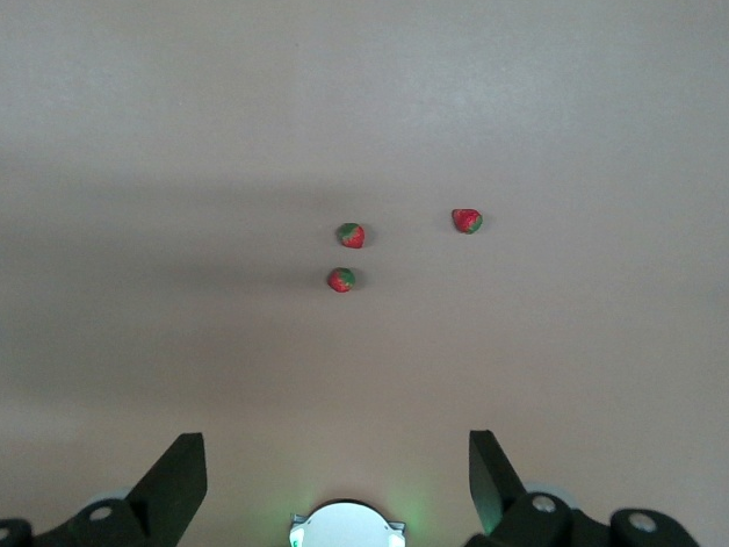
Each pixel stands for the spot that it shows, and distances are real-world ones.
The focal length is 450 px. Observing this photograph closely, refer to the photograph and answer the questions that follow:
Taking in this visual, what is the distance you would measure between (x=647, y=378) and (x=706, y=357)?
0.272ft

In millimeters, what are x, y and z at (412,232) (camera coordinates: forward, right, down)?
(593, 64, -53)

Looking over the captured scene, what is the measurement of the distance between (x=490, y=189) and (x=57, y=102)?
560 millimetres

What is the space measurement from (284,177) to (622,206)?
43.5 centimetres

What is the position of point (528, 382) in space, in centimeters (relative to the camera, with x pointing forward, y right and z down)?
(65.2, 24.0, 15.9)

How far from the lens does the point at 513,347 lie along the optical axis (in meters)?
0.636

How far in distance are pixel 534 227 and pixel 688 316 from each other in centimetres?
25.5

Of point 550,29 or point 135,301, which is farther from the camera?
point 135,301

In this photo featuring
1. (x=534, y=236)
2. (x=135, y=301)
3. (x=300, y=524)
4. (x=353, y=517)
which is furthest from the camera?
(x=300, y=524)

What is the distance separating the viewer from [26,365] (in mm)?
687

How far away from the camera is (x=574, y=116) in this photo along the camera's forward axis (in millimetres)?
540

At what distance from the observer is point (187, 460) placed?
13.5 centimetres

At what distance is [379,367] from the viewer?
2.153 feet

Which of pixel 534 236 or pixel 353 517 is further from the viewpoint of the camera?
pixel 353 517

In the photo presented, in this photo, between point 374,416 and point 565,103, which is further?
point 374,416

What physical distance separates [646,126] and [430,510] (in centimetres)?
64.4

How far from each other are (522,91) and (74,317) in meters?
0.689

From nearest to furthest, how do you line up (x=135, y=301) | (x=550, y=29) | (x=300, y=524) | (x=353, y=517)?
(x=550, y=29), (x=135, y=301), (x=353, y=517), (x=300, y=524)

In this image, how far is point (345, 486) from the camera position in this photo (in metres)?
0.725

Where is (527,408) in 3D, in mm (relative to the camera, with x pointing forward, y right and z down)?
(664, 243, 201)

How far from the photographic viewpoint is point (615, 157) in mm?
552

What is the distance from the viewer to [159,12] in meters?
0.530

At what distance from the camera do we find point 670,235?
577 millimetres
